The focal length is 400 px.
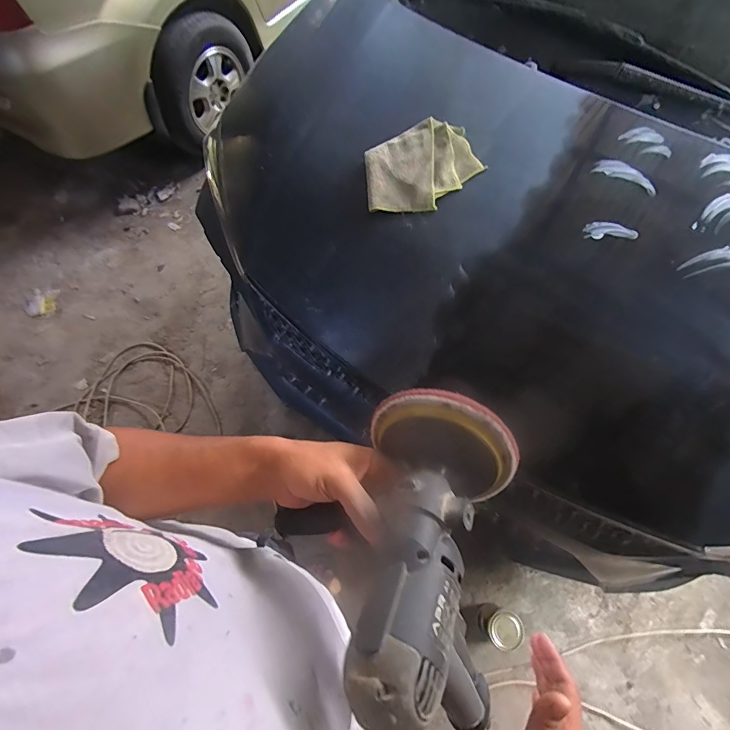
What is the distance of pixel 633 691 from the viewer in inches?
47.85

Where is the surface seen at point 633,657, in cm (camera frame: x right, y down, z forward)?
(84.1, 91.7, 124.7)

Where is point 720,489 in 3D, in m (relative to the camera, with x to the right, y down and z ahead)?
(0.555, 0.195, 0.621)

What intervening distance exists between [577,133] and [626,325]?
36.5 centimetres

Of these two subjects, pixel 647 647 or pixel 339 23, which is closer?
pixel 339 23

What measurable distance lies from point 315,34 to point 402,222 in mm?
547

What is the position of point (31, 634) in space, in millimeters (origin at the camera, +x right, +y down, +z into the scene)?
(-152, 123, 181)

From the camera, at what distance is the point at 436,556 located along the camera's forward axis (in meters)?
0.294

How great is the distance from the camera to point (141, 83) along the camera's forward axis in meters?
1.472

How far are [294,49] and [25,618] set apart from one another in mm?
1088

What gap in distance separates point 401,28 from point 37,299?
1762mm

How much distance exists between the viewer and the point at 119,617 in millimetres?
213

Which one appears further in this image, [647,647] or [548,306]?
[647,647]

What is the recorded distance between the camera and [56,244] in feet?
6.201

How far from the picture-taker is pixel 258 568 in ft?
1.260

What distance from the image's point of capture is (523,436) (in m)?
0.728

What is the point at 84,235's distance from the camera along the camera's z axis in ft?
6.216

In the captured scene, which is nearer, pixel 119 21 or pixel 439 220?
pixel 439 220

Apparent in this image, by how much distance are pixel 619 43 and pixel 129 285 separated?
1.812 metres

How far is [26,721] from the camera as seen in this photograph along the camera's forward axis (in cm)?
16.0

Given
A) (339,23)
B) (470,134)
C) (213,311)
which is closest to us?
(470,134)

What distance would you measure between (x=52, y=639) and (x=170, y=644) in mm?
62

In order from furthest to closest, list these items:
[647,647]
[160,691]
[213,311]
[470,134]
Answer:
[213,311], [647,647], [470,134], [160,691]
